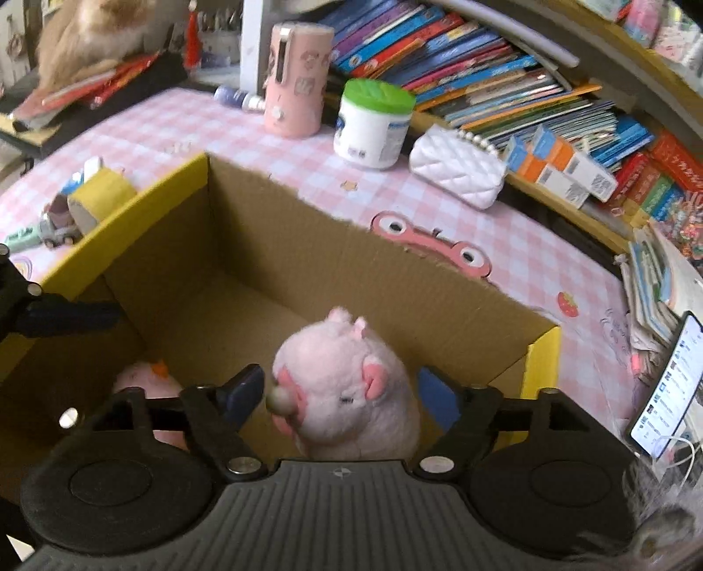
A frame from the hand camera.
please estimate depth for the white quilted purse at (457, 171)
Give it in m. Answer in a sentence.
The estimated depth of the white quilted purse at (457, 171) from the camera is 0.368 meters.
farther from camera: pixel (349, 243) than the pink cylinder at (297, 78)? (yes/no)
No.
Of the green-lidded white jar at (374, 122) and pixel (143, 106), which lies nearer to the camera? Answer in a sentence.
For the green-lidded white jar at (374, 122) versus pixel (143, 106), closer to the camera is the green-lidded white jar at (374, 122).
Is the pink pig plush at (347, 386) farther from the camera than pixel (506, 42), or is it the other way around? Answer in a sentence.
As for the pink pig plush at (347, 386) and pixel (506, 42), the farther away is pixel (506, 42).
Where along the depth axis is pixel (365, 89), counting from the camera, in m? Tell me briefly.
Pixel (365, 89) lies at roughly 0.352 meters from the camera.
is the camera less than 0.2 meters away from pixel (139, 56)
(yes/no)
No.
